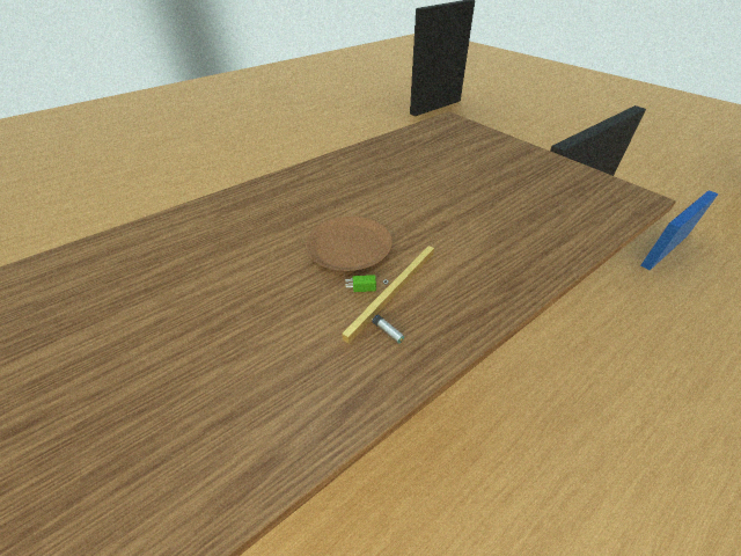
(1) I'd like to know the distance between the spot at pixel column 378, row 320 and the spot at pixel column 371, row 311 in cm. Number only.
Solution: 2.4
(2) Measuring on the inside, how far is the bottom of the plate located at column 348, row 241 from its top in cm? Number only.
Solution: 1.1
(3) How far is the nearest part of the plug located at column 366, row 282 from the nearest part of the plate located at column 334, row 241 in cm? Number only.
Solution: 2.8
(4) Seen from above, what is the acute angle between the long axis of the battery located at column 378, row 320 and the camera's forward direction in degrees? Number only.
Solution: 42
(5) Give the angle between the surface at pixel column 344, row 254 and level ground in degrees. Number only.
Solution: 0
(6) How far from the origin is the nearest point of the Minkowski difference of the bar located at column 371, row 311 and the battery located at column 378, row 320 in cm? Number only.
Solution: 0.7
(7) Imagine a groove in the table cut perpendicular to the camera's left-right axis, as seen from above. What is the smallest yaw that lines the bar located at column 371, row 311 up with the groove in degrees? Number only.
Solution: 38
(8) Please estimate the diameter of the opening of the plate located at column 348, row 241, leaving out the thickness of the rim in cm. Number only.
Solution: 19.0
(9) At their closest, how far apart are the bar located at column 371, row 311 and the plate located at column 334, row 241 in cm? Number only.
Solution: 5.9
